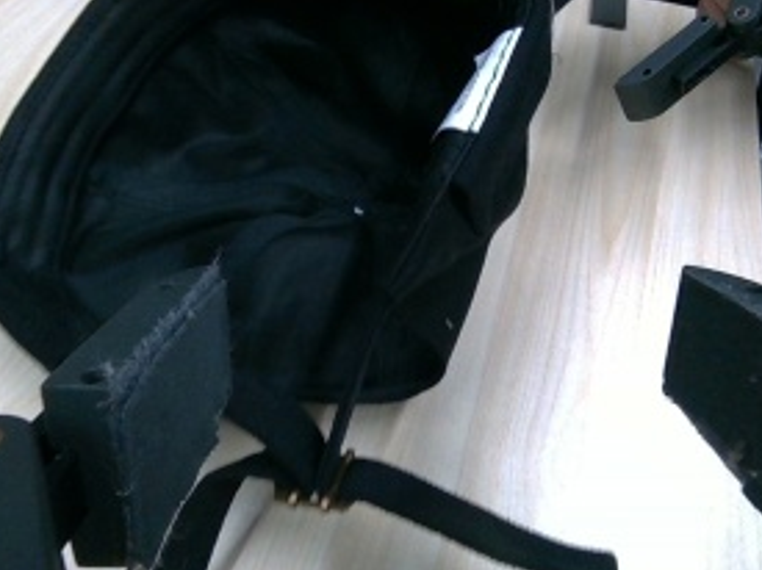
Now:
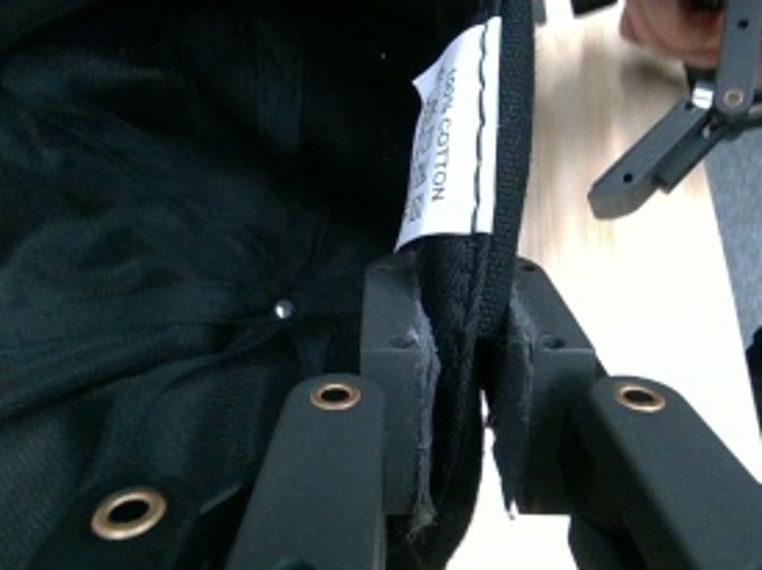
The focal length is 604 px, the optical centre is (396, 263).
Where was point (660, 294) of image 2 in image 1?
[696, 240]
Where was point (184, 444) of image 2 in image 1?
[280, 259]
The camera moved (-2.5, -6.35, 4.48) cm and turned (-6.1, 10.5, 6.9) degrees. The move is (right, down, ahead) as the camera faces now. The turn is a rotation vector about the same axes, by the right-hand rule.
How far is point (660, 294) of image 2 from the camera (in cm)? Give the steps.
Match in image 1: (696, 240)
Lens distortion: small
Corrected for the turn = (696, 240) rotated by (6.1, -10.5, -6.9) degrees = (563, 151)
Disparity in y = 151 - 294 = -143 px
Pixels from centre = 151 - 263 = -112 px
Depth = (focal length * move down - pixels from centre * move ahead) / disparity = (604 * (-6.35) - (-112) * 4.48) / (-143) = (-3835.4 - (-501.76)) / (-143) = -3333.64 / (-143) = 23.3 cm
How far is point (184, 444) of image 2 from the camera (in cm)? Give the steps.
Match in image 1: (280, 259)
Lens distortion: small
Corrected for the turn = (280, 259) rotated by (6.1, -10.5, -6.9) degrees = (155, 214)
Disparity in y = 214 - 444 = -230 px
Pixels from centre = 214 - 263 = -49 px
Depth = (focal length * move down - pixels from centre * move ahead) / disparity = (604 * (-6.35) - (-49) * 4.48) / (-230) = (-3835.4 - (-219.52)) / (-230) = -3615.88 / (-230) = 15.7 cm
